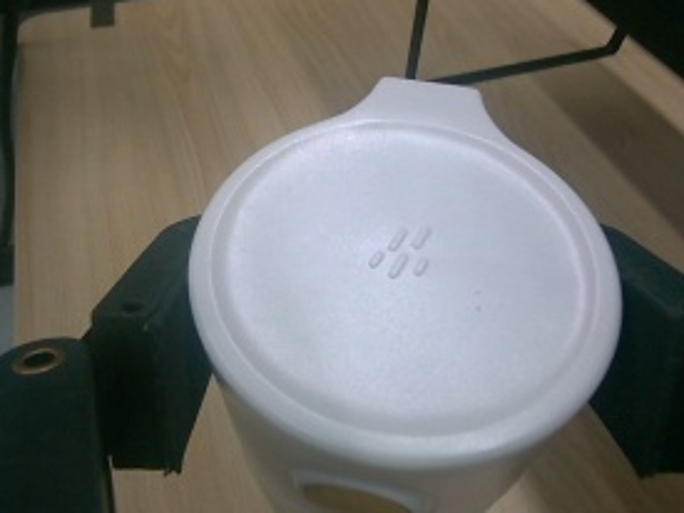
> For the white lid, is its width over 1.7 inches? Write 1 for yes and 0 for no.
1
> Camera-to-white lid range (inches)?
3.1 inches
